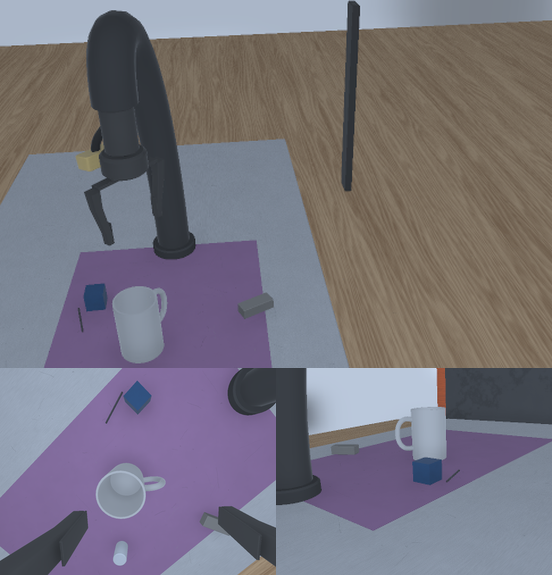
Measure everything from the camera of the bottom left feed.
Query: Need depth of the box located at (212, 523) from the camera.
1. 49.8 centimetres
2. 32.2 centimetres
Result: 2
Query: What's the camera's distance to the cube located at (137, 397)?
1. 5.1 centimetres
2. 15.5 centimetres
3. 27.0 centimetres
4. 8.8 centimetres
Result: 3
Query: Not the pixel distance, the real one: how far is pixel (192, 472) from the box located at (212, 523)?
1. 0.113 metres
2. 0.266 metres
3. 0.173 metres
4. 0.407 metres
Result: 1
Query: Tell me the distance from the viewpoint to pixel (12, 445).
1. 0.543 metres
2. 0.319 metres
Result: 2
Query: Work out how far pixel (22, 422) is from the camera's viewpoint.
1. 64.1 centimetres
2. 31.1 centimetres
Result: 2
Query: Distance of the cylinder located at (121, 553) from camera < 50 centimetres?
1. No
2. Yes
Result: 2
